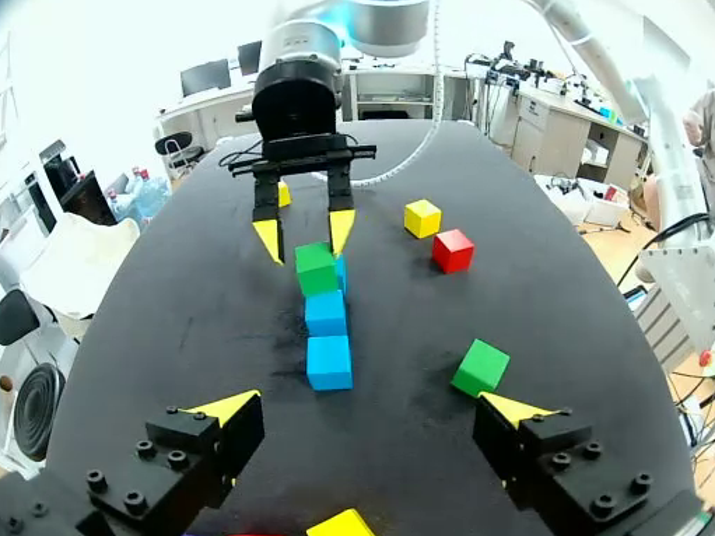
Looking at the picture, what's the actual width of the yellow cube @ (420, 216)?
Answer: I'd estimate 0.042m.
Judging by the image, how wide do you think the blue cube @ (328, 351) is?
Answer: Close to 0.031m.
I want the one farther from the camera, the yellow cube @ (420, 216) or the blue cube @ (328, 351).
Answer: The yellow cube is more distant.
